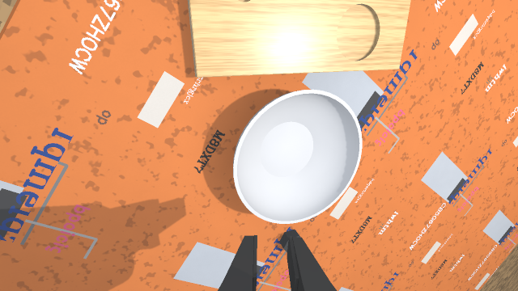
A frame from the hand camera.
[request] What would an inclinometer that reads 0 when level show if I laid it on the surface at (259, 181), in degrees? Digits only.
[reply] 34
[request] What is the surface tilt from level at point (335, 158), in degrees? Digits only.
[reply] 41
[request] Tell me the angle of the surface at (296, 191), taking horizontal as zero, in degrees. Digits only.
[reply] 36
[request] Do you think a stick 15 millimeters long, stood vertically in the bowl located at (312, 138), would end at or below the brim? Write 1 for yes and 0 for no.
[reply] 1
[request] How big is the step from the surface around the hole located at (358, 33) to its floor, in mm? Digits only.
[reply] 3
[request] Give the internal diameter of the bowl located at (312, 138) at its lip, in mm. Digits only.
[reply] 100
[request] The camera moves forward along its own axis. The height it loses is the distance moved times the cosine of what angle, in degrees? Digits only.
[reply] 27
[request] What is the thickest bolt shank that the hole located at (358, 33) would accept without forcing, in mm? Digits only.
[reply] 39
